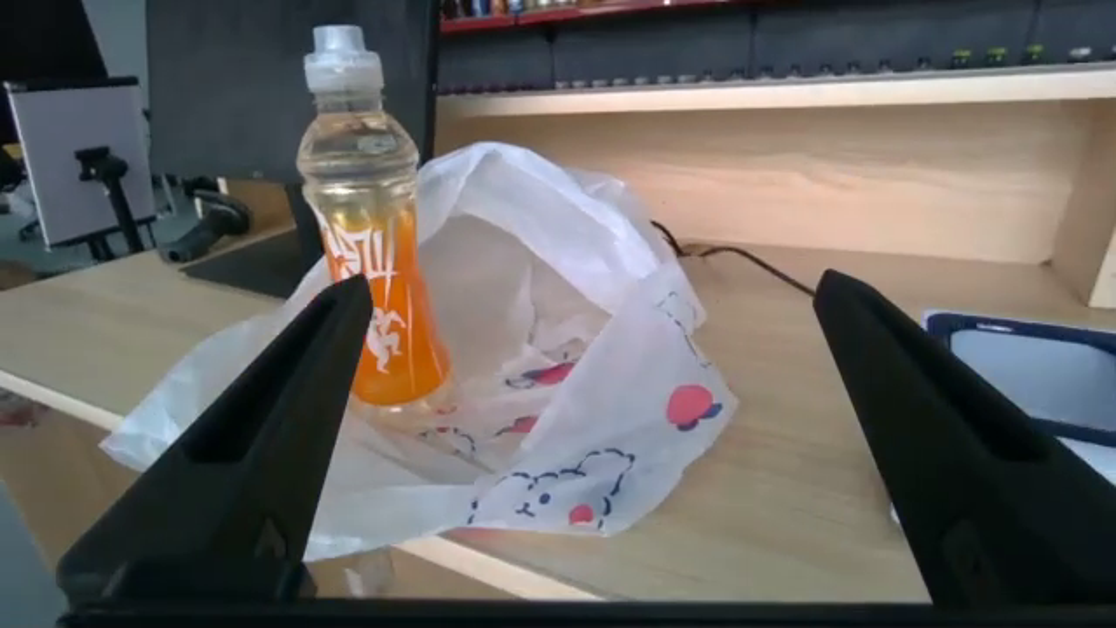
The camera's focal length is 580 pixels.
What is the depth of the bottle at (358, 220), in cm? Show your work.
True size ≈ 5.2 cm
Edges: (321, 229), (414, 208)
Size in the image = √((414 - 321)² + (229 - 208)²) = 95 px
Depth = focal length · true size / size in the image = 580 · 5.2 / 95 = 31.7 cm
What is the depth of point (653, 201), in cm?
68.9
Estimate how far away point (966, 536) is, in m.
0.076
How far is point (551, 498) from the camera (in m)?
0.274
